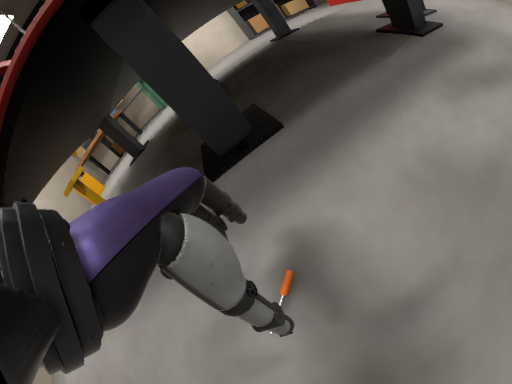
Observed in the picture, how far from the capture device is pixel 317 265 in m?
0.34

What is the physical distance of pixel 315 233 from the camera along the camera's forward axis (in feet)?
1.27

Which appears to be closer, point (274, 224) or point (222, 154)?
point (274, 224)

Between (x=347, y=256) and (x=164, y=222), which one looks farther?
(x=347, y=256)

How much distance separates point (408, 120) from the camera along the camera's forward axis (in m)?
0.39

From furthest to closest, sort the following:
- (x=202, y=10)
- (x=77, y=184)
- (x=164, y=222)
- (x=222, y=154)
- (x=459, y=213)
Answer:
(x=77, y=184), (x=202, y=10), (x=222, y=154), (x=459, y=213), (x=164, y=222)

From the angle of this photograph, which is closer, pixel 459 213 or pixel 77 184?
pixel 459 213

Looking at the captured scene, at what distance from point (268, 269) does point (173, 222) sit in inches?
12.83

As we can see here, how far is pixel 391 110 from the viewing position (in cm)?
43.6

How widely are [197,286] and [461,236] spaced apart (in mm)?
406

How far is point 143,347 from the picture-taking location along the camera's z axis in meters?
0.43

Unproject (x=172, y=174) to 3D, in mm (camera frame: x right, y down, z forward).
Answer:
(-73, -15, 161)

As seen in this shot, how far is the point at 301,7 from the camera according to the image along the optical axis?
3.66 metres

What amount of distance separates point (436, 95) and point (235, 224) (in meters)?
0.73

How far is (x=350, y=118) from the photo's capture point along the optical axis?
514mm

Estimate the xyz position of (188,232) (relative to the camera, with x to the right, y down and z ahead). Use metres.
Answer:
(-0.044, 0.026, 0.121)

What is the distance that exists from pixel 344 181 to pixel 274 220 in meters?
0.19

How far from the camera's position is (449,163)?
0.27m

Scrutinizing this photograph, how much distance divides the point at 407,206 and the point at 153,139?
109.10 inches

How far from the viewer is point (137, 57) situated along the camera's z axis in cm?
44.8

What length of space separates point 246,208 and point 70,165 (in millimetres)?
6892

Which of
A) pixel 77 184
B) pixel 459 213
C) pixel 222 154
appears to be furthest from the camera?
pixel 77 184

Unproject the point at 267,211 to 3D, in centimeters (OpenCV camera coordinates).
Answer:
(2.9, 5.0, 49.7)
